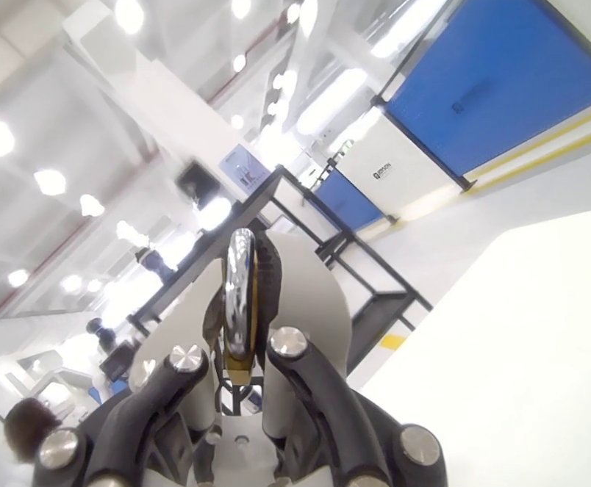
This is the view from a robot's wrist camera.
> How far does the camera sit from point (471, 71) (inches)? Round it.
102 in
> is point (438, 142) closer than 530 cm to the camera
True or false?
true
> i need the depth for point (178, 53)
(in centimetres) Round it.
323 cm
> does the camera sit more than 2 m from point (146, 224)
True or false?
true
